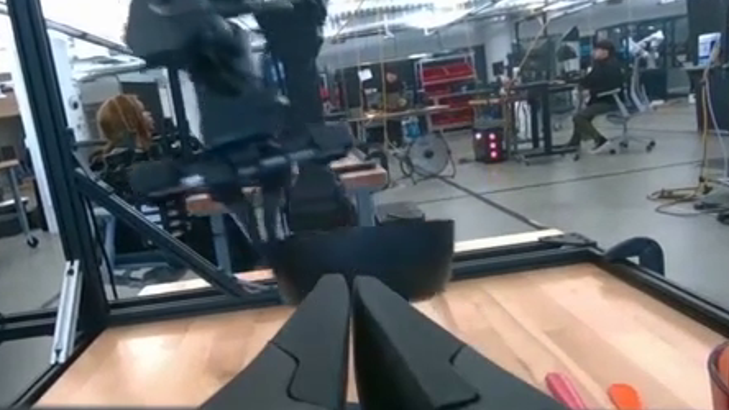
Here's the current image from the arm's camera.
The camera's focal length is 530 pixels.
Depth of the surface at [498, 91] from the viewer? 543.5 centimeters
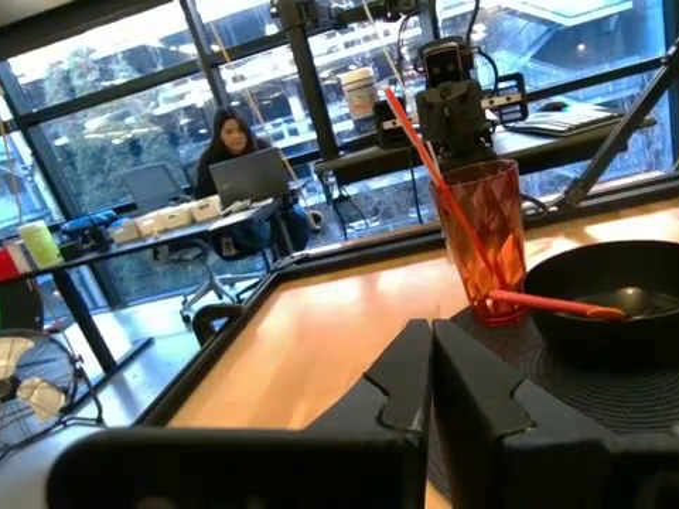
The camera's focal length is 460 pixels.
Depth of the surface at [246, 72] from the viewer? 311.7 centimeters
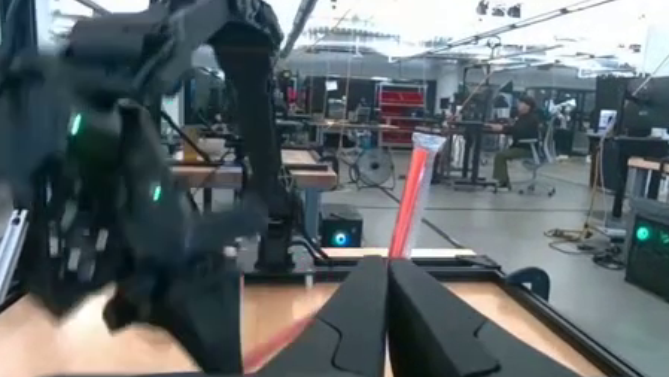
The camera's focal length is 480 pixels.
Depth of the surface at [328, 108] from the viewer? 517.3 centimeters
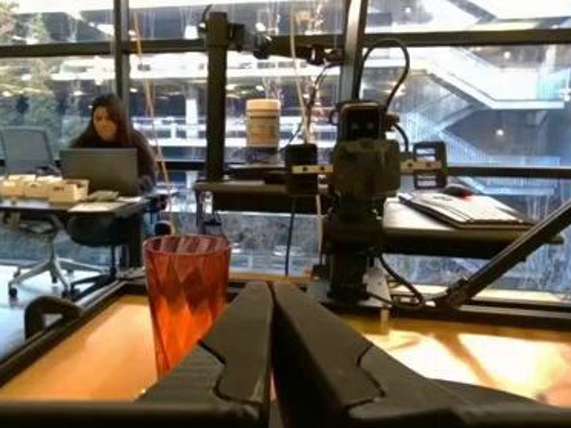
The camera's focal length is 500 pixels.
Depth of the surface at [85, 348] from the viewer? 58.2 centimeters
